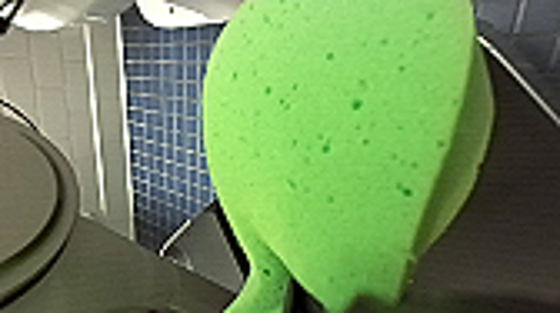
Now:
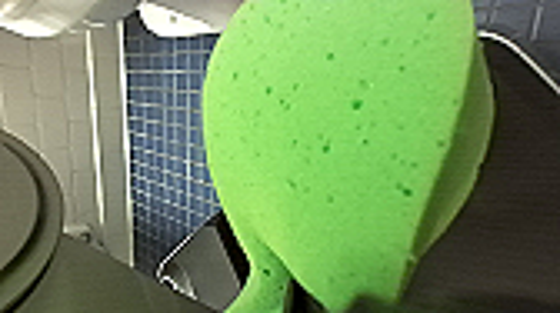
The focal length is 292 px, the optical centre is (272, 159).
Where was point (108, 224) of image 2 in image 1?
[108, 211]
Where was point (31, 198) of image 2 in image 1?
[51, 180]
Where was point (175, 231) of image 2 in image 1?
[174, 218]
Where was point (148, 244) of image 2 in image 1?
[148, 231]
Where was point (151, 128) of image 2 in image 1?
[151, 118]
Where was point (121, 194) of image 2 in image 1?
[122, 183]
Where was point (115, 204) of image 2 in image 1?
[115, 193]
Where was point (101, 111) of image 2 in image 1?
[101, 101]
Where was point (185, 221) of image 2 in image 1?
[184, 208]
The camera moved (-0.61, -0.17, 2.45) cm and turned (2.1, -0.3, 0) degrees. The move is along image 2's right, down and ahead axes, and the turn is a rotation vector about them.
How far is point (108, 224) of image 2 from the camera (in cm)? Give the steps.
In image 1: (108, 211)
Lens distortion: small
Without the rotation = (108, 211) rotated by (-2.1, 0.3, 0) degrees = (109, 222)
Parallax in y = 222 - 224 = -2 px, too small to triangulate
Depth: about 108.1 cm
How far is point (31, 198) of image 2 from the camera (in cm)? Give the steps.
In image 1: (51, 180)
Lens distortion: small
Without the rotation = (51, 180) rotated by (-2.1, 0.3, 0) degrees = (53, 191)
Parallax in x = 53 - 31 = 22 px
Pixels from centre = 53 - 272 = -219 px
Depth = (focal length * move right - pixels from centre * move ahead) / parallax = (292 * (-0.61) - (-219) * 2.45) / 22 = (-178.12 - (-536.55)) / 22 = 358.43 / 22 = 16.3 cm
